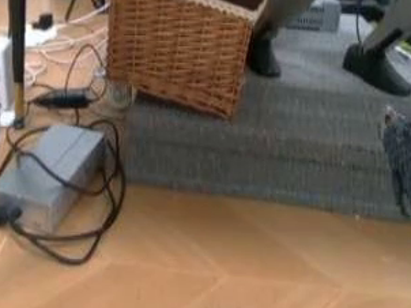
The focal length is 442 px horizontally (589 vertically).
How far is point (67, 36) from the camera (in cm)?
175.9
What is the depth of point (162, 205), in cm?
89.8
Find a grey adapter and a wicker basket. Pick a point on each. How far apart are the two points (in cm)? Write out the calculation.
Grey adapter: at (67, 151), depth ≈ 94.0 cm
Wicker basket: at (185, 30), depth ≈ 90.8 cm
Gap in the image plane ≈ 31.3 cm
Depth gap = 94.0 - 90.8 = 3.2 cm
Straight-line distance = √(gap in the image plane² + depth gap²) = √(31.3² + 3.2²) = 31.5 cm
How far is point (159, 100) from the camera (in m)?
0.98
